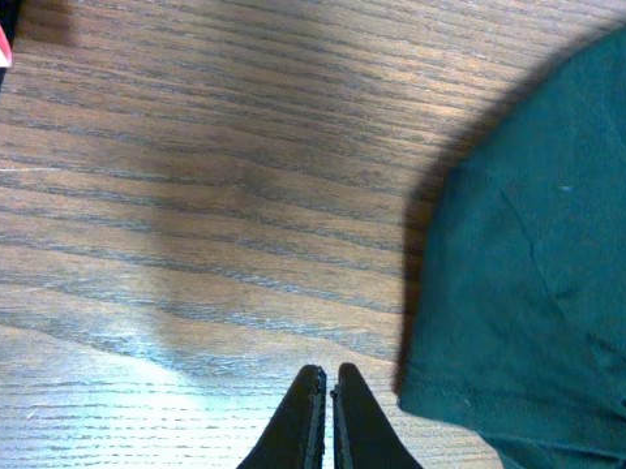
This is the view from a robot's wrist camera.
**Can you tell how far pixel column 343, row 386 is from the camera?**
7.9 cm

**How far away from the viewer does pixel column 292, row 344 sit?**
16.2 cm

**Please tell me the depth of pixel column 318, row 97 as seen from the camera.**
16.7 cm

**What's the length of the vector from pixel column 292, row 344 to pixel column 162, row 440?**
5.7 cm

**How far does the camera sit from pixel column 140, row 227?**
15.2 cm

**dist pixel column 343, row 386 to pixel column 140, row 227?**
10.4 cm

